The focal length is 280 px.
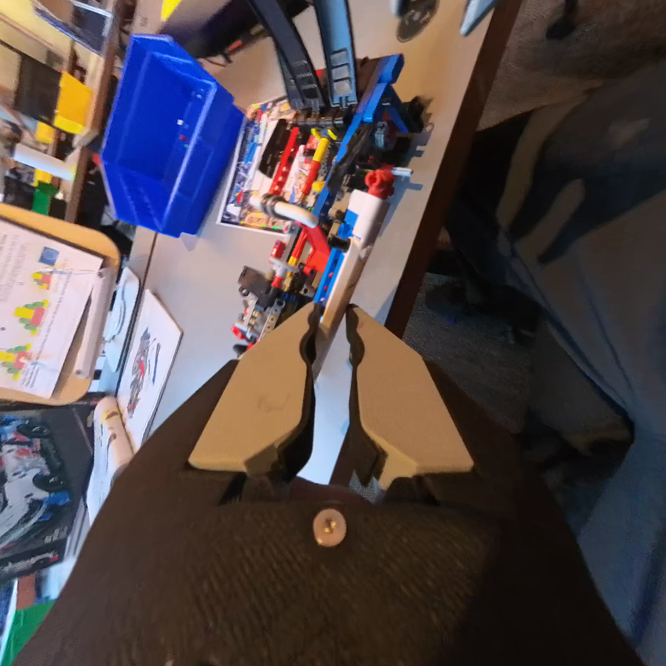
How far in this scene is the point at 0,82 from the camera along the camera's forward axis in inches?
141.29

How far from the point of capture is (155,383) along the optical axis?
1.525 feet

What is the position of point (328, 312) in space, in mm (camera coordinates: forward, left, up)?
(125, 2, 9)

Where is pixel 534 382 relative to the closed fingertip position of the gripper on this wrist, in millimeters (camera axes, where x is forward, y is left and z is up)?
(137, -209, -67)

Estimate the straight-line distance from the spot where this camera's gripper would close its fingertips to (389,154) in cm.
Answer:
14.5

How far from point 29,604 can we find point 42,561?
0.349 ft

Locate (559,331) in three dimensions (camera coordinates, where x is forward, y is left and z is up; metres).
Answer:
(0.241, -0.195, 0.001)

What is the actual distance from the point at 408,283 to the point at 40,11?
2.30 m

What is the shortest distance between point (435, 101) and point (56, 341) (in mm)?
695

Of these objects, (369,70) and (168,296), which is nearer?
(369,70)

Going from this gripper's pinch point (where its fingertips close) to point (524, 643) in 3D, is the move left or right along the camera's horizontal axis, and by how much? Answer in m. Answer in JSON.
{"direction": "right", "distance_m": 0.026}

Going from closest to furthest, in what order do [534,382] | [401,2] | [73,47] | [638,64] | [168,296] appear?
[401,2], [534,382], [168,296], [638,64], [73,47]

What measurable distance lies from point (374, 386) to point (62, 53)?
5.46 m

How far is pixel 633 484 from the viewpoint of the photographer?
18.6 centimetres

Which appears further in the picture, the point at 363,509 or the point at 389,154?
the point at 389,154

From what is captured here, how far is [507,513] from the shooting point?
2.19 inches

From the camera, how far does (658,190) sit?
7.22 inches

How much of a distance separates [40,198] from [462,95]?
7.151 ft

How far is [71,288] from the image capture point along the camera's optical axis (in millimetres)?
519

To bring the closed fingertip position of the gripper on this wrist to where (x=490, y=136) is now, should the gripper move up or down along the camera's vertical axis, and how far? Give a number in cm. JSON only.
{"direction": "up", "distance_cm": 18.9}

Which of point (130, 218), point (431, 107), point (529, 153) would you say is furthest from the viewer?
point (130, 218)

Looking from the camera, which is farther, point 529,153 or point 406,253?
point 529,153

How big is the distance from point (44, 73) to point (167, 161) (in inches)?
129.47

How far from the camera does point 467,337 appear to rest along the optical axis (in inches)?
31.55

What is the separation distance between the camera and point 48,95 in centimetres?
240.6

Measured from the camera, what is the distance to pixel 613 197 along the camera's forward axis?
203 millimetres

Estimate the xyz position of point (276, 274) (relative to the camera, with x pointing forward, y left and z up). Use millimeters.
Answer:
(207, 42, 43)
